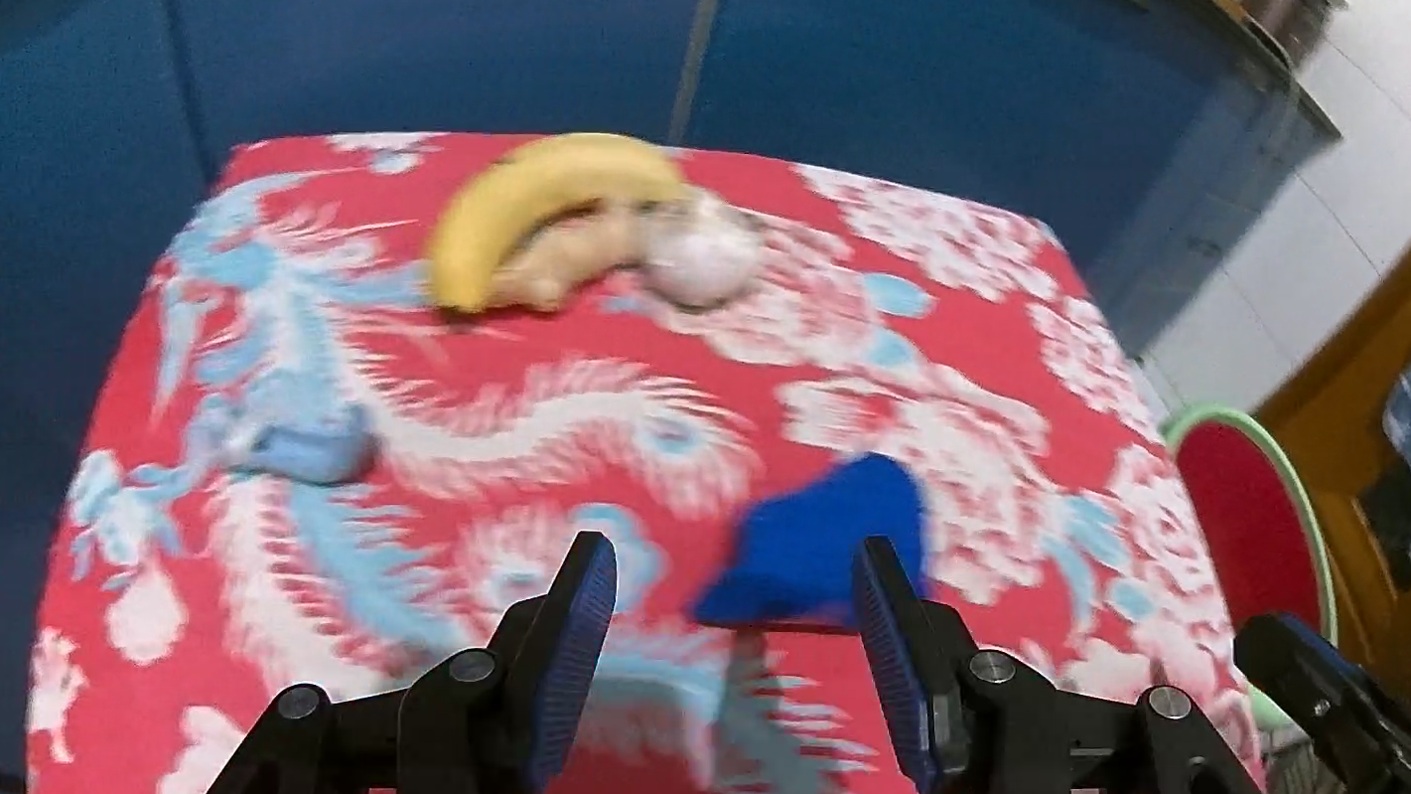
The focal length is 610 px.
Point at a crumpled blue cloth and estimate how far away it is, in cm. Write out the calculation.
Pixel: (823, 555)
Edge pixels: (779, 496), (844, 630)
Size in pixels = sqrt((844 - 779)^2 + (630 - 496)^2) = 149 px
Actual size: about 4.9 cm
Distance = focal length * actual size / size in pixels = 610 * 4.9 / 149 = 20.1 cm
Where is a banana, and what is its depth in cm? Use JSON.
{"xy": [535, 208], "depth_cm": 26.0}
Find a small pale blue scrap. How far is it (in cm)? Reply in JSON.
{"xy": [312, 451], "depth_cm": 17.2}
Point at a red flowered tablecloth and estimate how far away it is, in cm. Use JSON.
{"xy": [575, 406], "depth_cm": 22.7}
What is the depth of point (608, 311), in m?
0.26
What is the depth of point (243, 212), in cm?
24.2
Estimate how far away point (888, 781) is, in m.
0.17
